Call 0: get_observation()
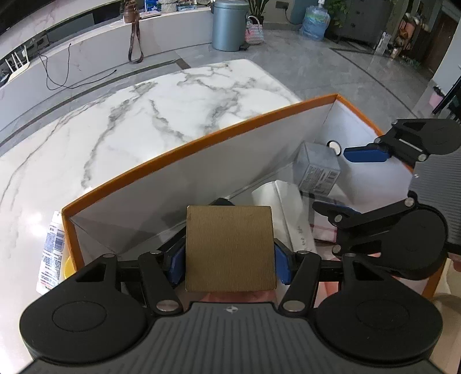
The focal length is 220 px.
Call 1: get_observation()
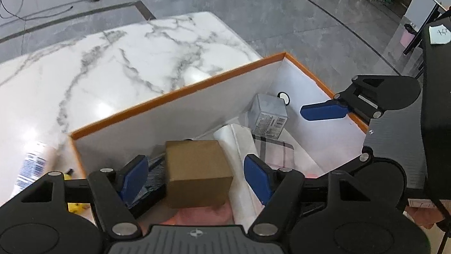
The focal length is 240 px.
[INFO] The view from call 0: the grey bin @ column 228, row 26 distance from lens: 115.2 cm
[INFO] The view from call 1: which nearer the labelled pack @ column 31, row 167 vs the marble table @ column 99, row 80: The labelled pack
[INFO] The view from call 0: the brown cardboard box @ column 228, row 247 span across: 5.4 cm
